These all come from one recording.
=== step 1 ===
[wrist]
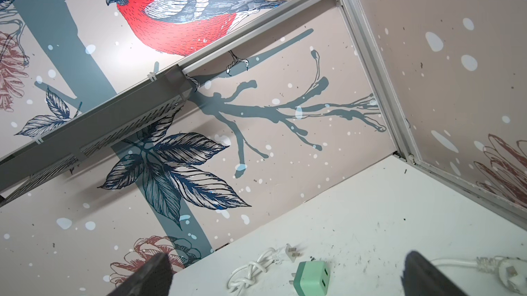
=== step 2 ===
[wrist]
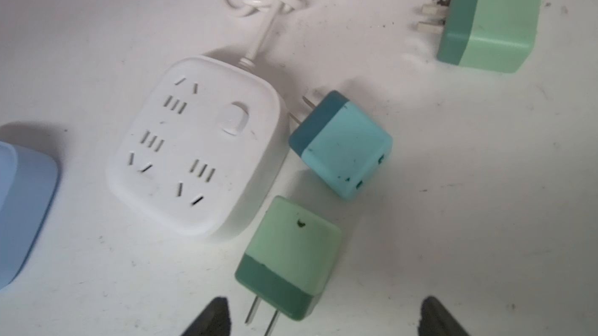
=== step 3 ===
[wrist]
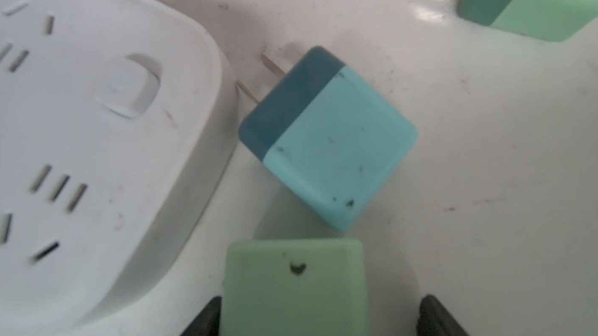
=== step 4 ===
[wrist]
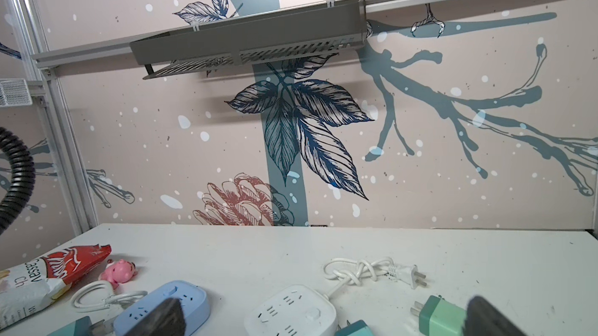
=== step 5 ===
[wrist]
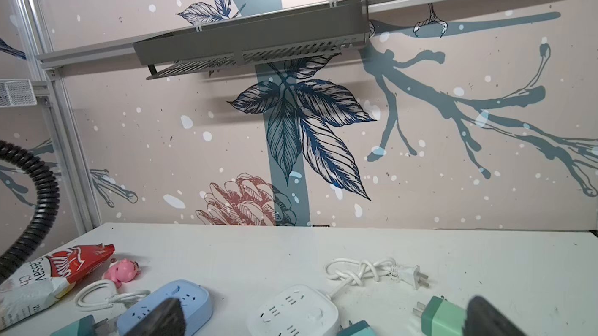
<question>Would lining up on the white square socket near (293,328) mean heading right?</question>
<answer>Nope</answer>
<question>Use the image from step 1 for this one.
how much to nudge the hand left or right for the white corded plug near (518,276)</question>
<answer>Right: 23.5 cm</answer>
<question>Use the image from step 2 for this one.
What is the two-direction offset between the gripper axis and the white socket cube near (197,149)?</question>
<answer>Left: 7.1 cm, up: 1.2 cm</answer>
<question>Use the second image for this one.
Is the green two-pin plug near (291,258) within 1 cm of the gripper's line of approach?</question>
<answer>Nope</answer>
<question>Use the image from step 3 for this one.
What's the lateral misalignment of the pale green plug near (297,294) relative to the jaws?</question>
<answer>Left: 0.6 cm</answer>
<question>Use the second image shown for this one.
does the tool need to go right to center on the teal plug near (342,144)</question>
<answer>Yep</answer>
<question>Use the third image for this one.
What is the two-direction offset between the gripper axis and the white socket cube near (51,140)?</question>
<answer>Left: 7.8 cm, up: 5.2 cm</answer>
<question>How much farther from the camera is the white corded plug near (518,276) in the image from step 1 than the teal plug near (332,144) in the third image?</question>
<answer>15.0 cm</answer>
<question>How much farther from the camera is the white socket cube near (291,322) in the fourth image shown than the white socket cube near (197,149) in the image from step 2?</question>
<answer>17.7 cm</answer>
